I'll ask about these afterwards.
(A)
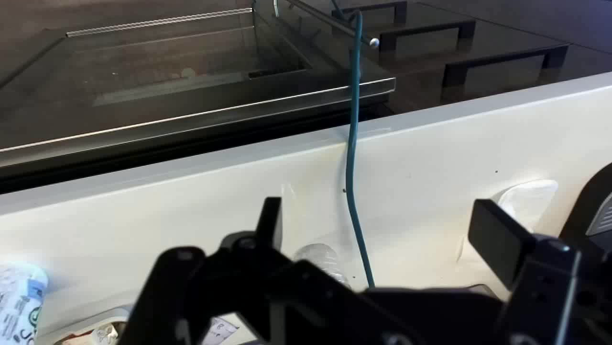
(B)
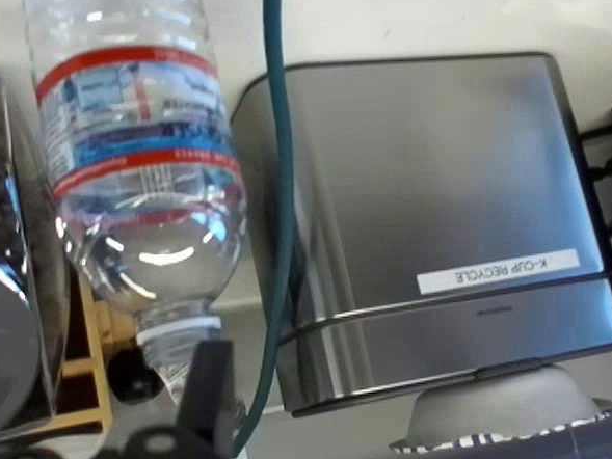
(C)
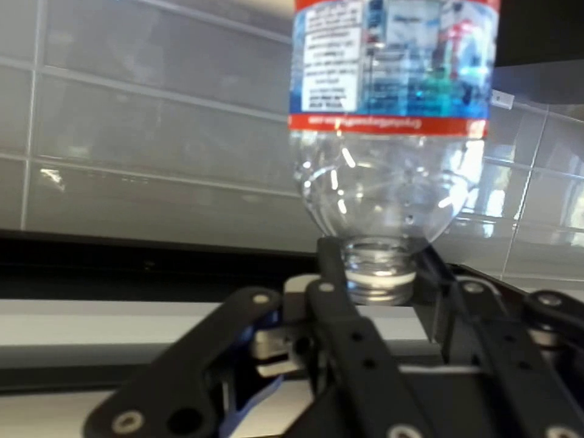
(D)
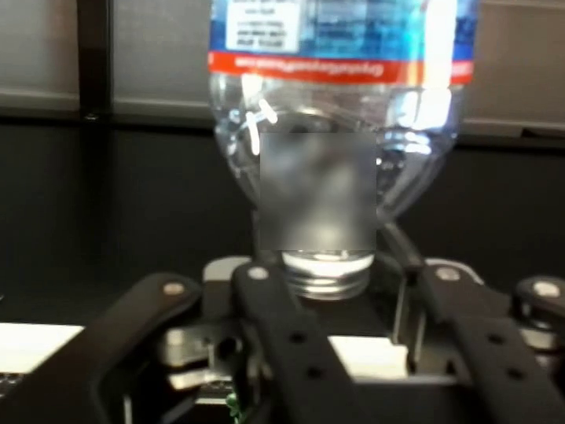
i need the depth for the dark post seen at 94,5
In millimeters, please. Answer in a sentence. The depth is 421 millimetres.
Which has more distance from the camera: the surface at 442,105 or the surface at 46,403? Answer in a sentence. It would be the surface at 442,105.
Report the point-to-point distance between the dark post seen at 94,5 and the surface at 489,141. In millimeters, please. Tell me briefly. approx 337 millimetres
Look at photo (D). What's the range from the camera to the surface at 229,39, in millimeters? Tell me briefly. About 137 millimetres from the camera.
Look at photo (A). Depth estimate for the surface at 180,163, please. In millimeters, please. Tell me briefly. Approximately 363 millimetres.
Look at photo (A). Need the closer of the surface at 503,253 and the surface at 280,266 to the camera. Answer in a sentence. The surface at 280,266 is closer.
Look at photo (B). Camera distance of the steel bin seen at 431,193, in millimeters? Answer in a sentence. The camera is 494 millimetres from the steel bin seen at 431,193.
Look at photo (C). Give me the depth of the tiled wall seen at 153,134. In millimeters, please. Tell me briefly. 560 millimetres, roughly.
